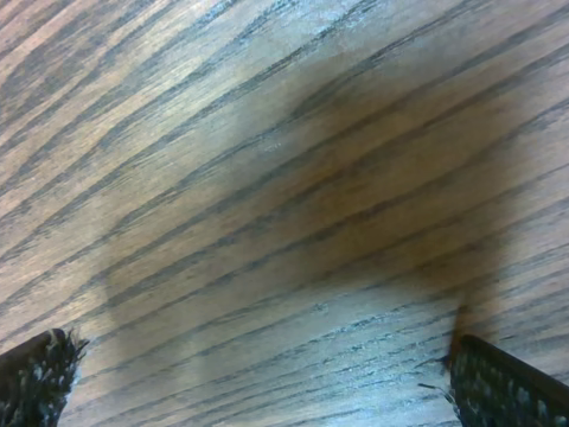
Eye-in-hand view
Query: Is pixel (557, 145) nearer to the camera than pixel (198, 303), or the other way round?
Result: Pixel (557, 145)
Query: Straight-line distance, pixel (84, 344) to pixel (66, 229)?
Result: 1.5 inches
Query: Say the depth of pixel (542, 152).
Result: 3.4 inches
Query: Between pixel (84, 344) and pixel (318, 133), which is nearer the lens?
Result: Pixel (318, 133)
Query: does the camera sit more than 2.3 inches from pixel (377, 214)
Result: Yes
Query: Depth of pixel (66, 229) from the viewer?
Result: 4.3 inches
